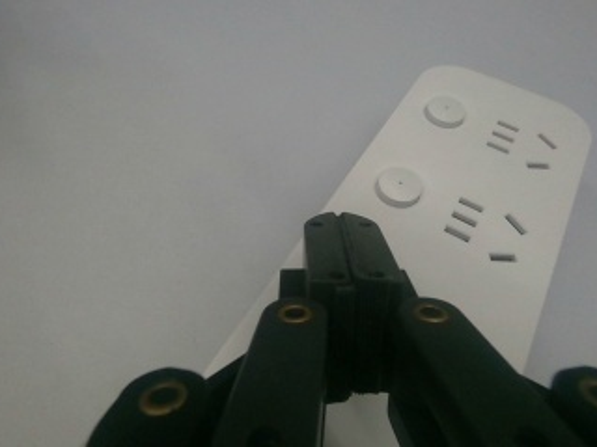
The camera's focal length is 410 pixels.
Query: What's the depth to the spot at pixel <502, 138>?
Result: 14.5 cm
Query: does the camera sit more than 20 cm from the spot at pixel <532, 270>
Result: nope
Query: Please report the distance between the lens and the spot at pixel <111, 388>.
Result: 12.4 cm
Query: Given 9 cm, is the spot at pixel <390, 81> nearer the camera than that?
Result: nope
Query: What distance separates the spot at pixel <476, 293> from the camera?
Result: 11.2 cm
